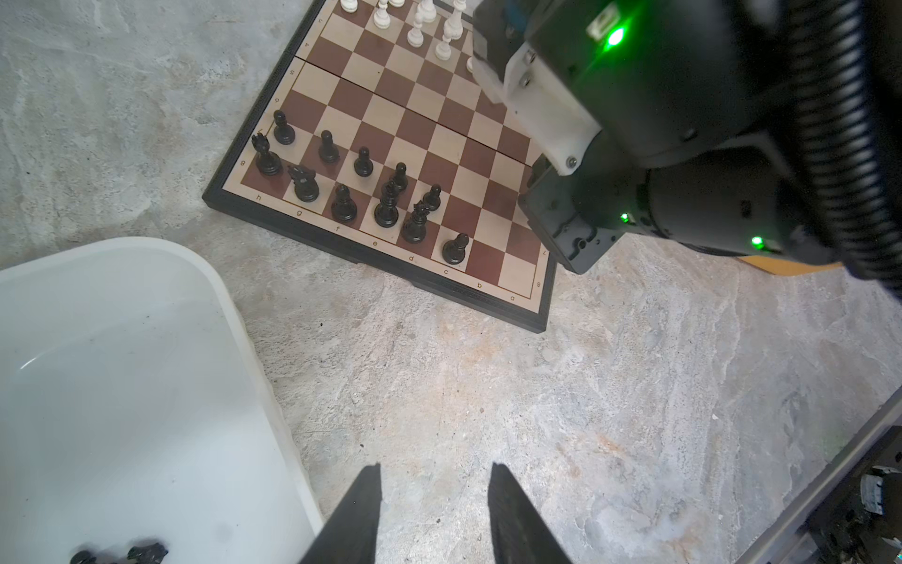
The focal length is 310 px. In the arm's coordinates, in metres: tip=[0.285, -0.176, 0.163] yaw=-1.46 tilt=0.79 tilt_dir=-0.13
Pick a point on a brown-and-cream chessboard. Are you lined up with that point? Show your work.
Brown-and-cream chessboard: pixel (371, 254)
Going straight down, the gripper lands at: (384, 435)
Error right in the picture ≈ -0.017 m
Error up in the picture ≈ 0.129 m
Picture right, in the arm's axes = (cos(yaw), sin(yaw)) = (cos(-1.46), sin(-1.46)) = (0.111, -0.994)
Picture up, in the arm's axes = (-sin(yaw), cos(yaw)) = (0.994, 0.111)
Move = error right × picture right + error up × picture up = -0.017 × (0.111, -0.994) + 0.129 × (0.994, 0.111) = (0.126, 0.031) m
Target = tip + move = (0.285, -0.176) + (0.126, 0.031) = (0.411, -0.145) m
Distance to move = √(0.126² + 0.031²) = 0.130 m
Lined up (within 0.02 m)? 0.130 ≥ 0.02, so no
